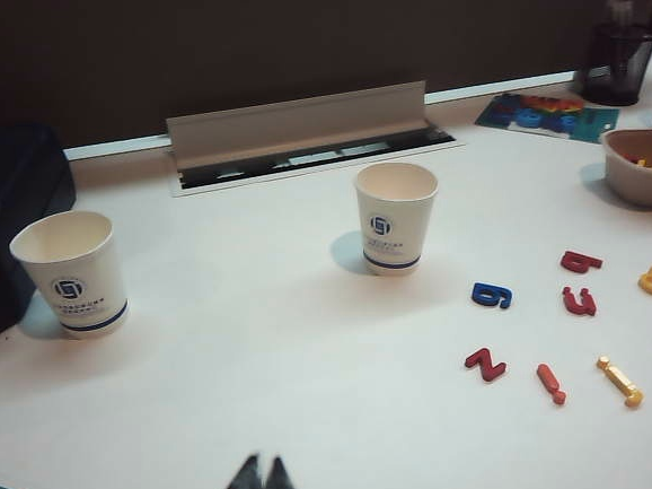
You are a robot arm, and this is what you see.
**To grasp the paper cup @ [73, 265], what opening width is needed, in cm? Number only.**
6.3

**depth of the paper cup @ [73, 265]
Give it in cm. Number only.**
37.0

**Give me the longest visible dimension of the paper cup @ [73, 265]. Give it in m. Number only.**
0.101

